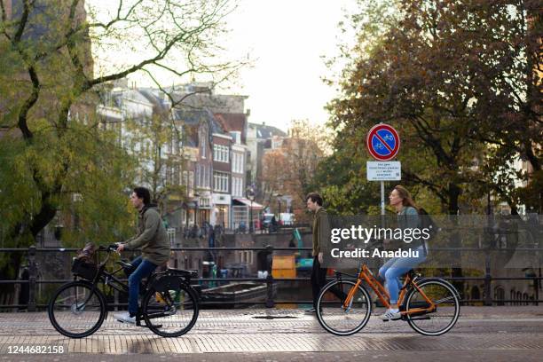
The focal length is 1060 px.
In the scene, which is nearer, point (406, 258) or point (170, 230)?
point (406, 258)

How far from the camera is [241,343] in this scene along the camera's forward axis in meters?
11.8

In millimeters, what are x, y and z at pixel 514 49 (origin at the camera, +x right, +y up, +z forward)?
(6495, 3526, 28250)

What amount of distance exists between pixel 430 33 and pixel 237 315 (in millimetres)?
19186

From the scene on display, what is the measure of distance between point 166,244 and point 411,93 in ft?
64.8

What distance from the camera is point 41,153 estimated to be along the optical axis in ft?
85.2

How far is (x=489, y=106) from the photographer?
27.9 meters

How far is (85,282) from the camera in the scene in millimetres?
12086

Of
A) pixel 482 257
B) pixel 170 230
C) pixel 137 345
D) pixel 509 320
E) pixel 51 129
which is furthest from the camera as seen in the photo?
pixel 170 230

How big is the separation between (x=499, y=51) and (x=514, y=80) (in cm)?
242

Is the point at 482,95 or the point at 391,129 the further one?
the point at 482,95

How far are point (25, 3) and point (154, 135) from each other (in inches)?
1066

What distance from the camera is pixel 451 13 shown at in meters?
29.5

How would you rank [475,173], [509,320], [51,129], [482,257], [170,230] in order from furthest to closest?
[170,230]
[475,173]
[51,129]
[482,257]
[509,320]

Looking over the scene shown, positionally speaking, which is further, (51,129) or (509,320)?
(51,129)

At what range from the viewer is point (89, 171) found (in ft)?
87.6

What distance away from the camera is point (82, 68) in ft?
89.8

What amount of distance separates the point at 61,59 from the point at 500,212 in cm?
2265

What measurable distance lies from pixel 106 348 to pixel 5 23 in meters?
17.5

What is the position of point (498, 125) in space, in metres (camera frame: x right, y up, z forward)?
(5.96, 1.46, 27.73)

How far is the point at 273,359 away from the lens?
1023cm

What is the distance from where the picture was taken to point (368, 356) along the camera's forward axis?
1062cm

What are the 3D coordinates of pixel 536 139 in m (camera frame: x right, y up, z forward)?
(6.73, 1.05, 26.83)
